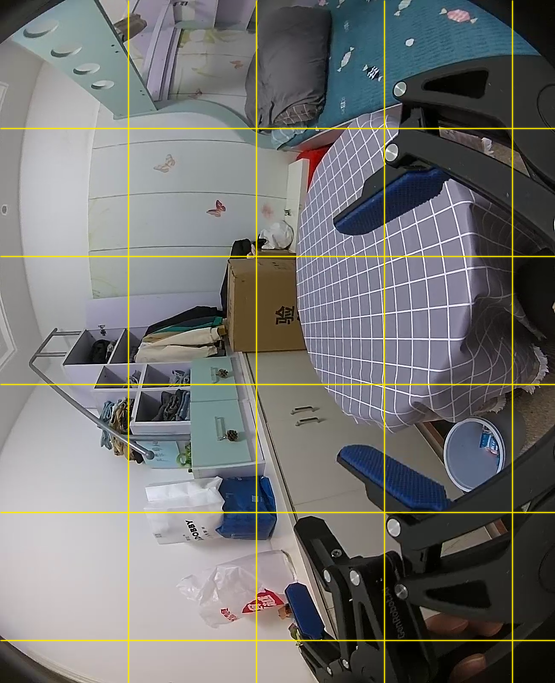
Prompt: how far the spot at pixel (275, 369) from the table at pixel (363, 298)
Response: 974 millimeters

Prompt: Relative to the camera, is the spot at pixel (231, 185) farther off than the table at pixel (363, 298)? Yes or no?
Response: yes

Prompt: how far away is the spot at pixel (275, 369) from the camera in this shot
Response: 1378 millimeters

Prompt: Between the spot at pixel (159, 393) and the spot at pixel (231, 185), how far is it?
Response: 1456 millimeters

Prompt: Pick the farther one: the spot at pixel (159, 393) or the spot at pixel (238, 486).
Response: the spot at pixel (159, 393)

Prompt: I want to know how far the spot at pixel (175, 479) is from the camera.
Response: 1219 millimeters

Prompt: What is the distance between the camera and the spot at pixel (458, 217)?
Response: 214 millimeters

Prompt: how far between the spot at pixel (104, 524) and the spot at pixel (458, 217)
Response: 1621 millimeters

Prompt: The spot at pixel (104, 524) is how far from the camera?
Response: 892 millimeters

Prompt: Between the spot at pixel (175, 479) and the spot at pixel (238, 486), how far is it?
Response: 495 millimeters

